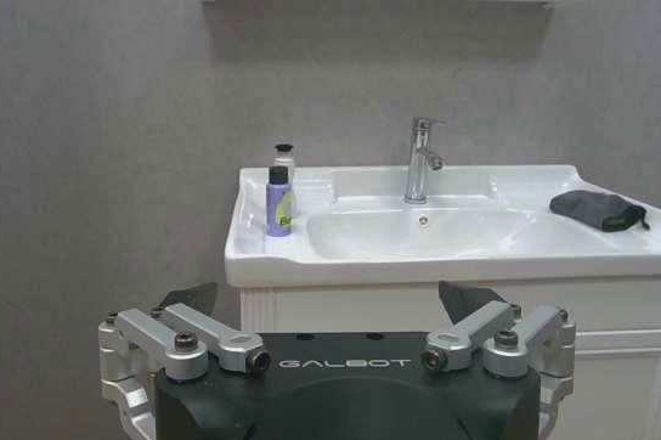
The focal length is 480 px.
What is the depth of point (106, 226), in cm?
99.1
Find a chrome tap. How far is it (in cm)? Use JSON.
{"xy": [425, 157], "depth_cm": 95.4}
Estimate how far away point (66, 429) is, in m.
1.10
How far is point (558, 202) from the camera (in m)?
0.91
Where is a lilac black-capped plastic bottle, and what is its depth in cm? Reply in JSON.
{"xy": [280, 190], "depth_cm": 76.8}
